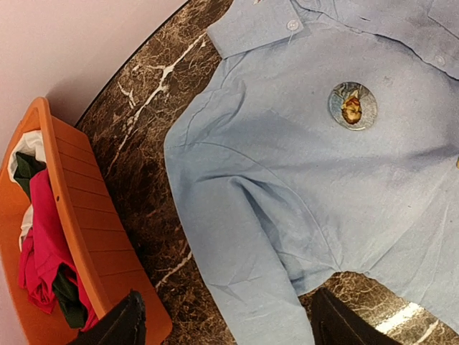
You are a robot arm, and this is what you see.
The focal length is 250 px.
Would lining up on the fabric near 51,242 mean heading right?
No.
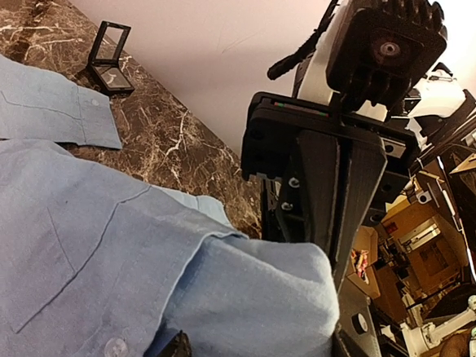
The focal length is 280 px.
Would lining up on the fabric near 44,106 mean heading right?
No.
